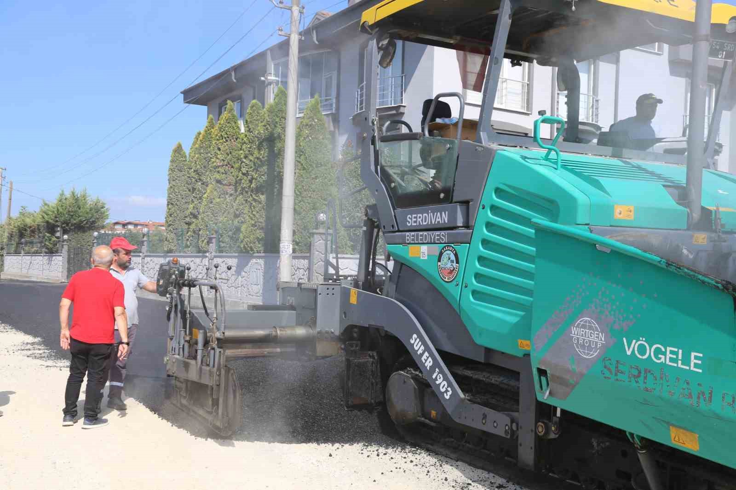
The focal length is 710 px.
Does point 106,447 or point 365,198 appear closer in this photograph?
point 106,447

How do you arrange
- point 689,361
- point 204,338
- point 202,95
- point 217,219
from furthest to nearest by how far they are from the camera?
1. point 202,95
2. point 217,219
3. point 204,338
4. point 689,361

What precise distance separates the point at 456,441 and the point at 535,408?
141 centimetres

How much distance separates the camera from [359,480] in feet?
15.5

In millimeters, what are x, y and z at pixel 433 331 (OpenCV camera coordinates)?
(438, 581, 4758)

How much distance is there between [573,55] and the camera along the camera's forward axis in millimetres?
5523

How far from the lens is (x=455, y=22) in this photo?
5.39 m

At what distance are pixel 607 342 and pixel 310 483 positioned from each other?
7.49ft

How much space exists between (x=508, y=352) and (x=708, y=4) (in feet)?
6.80

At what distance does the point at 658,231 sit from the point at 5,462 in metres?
4.54

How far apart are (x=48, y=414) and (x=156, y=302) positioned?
15.0 m

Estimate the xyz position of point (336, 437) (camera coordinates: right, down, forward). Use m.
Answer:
(-0.26, 1.59, 5.81)

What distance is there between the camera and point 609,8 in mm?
4777

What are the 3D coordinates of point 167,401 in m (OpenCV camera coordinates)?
(-2.01, 1.57, 7.05)

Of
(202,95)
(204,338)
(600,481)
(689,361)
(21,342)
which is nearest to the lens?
(689,361)

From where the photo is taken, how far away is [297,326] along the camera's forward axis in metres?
6.15

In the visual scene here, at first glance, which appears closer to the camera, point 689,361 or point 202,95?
point 689,361

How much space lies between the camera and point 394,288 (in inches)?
203

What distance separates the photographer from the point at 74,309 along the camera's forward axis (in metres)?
6.26

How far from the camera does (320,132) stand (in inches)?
785

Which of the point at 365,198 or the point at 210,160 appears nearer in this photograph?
the point at 365,198

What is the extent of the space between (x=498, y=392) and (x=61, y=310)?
404cm

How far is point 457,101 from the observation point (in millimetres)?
15961
